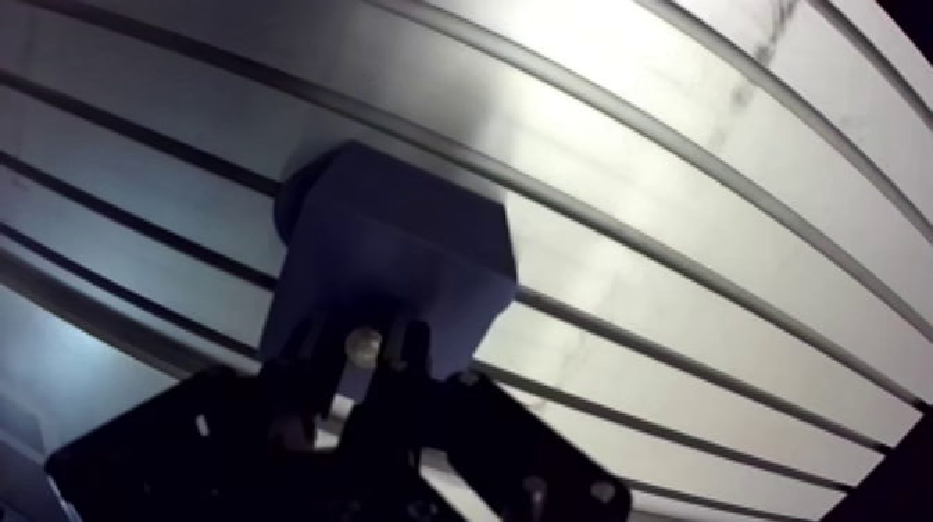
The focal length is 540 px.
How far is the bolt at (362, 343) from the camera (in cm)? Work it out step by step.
Real span ≈ 1.3 cm
Edge pixels: (357, 365), (367, 326)
Span in the image = √((367 - 357)² + (365 - 326)²) = 40 px
Depth = focal length · real span / span in the image = 540 · 1.3 / 40 = 17.6 cm
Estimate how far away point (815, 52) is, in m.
0.192
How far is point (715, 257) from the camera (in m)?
0.246
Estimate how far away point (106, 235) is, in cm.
24.7
